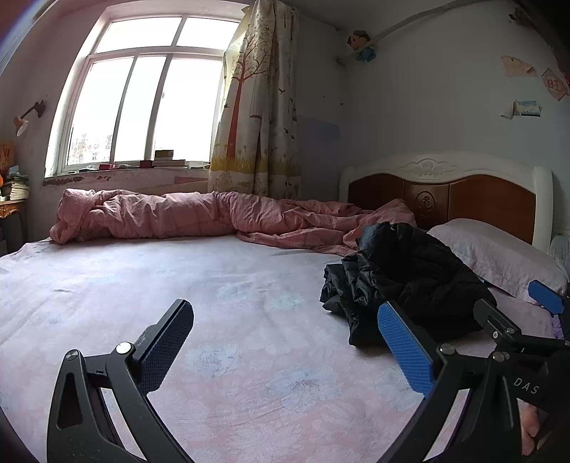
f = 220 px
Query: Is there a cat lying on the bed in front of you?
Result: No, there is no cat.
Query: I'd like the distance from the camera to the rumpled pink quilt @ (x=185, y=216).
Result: Looks like 91.8 cm.
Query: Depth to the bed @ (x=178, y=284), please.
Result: It's roughly 44.6 cm from the lens.
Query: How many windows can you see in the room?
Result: I can see one window.
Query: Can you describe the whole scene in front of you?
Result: I'm looking across a wide bed with a pale pink sheet, with a bunched-up pink cover along its far side and a puffy black item near the pillow. The headboard is brown with a cream frame, and behind the bed there is a tall bright window with a patterned curtain beside it. Black gripper parts are visible along the bottom and right of my view.
